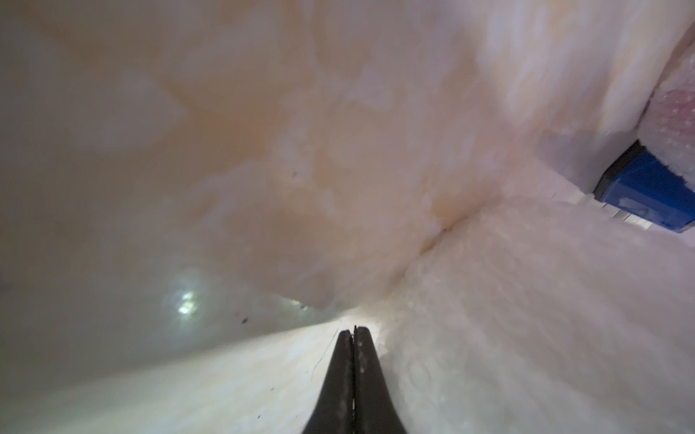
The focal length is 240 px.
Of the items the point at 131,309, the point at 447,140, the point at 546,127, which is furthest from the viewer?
the point at 546,127

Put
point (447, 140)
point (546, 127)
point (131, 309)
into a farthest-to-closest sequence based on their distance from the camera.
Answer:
point (546, 127) > point (447, 140) > point (131, 309)

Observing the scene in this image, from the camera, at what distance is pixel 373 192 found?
0.065 meters

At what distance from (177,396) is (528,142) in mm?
147

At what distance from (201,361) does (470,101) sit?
3.89 inches

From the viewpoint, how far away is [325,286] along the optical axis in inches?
3.15

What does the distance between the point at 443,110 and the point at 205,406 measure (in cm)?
11.8

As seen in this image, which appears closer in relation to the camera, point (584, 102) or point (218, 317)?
point (218, 317)

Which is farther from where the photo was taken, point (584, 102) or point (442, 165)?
point (584, 102)

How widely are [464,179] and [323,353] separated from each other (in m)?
0.096

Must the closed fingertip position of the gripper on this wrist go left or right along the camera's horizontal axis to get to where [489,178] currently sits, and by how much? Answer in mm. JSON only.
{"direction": "right", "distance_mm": 56}

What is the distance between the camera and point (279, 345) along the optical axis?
0.087m

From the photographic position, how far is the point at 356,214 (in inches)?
2.60

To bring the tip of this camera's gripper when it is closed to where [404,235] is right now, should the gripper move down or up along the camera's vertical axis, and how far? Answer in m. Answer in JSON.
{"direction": "up", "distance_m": 0.042}

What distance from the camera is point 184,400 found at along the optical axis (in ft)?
0.249

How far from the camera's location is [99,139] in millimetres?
31

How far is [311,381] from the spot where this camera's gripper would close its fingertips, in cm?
5.4

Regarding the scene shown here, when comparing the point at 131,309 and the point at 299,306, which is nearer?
the point at 131,309

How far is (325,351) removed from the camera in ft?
0.376

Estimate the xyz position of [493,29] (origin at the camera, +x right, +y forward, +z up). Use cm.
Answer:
(3.2, 5.3, 3.7)

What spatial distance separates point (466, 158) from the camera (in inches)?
3.10

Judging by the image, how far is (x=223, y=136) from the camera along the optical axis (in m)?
0.038

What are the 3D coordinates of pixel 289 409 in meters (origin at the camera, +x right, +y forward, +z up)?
(-0.034, 0.140, -0.108)

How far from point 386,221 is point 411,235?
1.9 cm

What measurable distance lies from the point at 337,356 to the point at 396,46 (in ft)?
0.263

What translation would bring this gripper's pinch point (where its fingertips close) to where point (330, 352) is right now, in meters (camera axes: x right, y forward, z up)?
(-0.009, 0.024, -0.015)

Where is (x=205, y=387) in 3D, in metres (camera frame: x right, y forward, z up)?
(-0.046, 0.078, -0.053)
